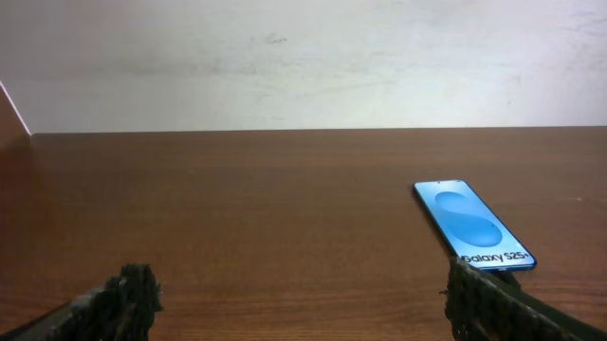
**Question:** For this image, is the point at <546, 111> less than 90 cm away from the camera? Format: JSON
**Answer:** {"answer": true}

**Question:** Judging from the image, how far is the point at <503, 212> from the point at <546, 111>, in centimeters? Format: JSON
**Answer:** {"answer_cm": 36.3}

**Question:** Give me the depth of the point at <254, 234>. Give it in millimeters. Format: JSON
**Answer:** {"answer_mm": 364}

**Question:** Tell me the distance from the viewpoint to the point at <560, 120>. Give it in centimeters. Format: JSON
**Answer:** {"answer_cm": 62.2}

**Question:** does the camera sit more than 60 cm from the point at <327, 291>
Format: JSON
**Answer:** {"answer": false}

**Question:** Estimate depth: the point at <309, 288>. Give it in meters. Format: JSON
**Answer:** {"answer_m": 0.297}

